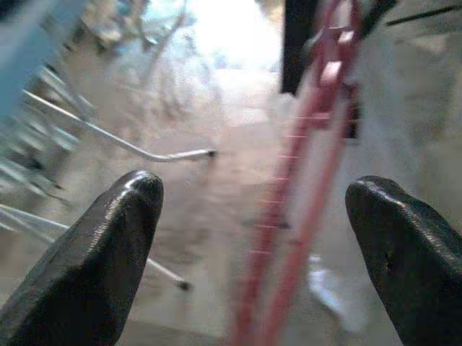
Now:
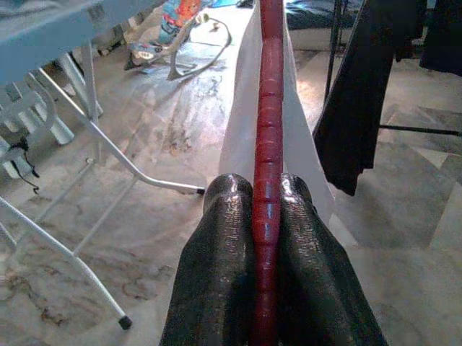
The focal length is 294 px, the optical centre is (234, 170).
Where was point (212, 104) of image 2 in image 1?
[194, 62]
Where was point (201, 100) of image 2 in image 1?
[182, 62]
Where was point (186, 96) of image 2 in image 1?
[166, 64]
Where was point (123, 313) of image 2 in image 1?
[178, 279]
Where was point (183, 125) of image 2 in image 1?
[174, 94]
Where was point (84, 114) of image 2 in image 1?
[76, 118]
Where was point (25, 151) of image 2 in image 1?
[40, 169]
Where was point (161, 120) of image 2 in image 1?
[151, 96]
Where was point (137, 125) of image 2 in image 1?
[131, 109]
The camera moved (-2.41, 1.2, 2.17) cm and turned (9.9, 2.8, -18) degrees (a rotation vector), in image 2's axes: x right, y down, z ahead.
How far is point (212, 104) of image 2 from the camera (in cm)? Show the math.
Same point in image 1: (194, 62)
Lens distortion: small
Without the rotation = (194, 62) rotated by (-9.9, -2.8, 18) degrees = (208, 107)
Parallax in x = 208 − 212 = -4 px, too small to triangulate
Estimated depth ≈ 151.5 cm
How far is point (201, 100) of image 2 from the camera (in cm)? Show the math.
Same point in image 1: (182, 62)
Lens distortion: small
Without the rotation = (182, 62) rotated by (-9.9, -2.8, 18) degrees = (197, 103)
Parallax in x = 197 − 201 = -4 px, too small to triangulate
Estimated depth ≈ 154.7 cm
